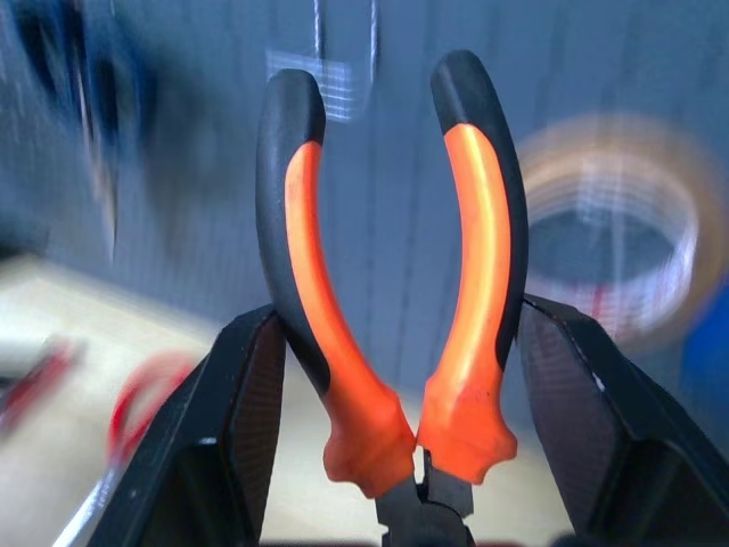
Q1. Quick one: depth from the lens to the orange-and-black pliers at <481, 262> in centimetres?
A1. roughly 8.8 cm

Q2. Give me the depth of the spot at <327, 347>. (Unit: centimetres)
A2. roughly 8.4 cm

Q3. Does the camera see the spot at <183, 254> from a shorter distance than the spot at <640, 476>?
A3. no

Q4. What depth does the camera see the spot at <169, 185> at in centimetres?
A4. roughly 30.4 cm

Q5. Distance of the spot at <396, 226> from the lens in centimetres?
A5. roughly 25.8 cm

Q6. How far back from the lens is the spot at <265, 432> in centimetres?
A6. roughly 8.1 cm

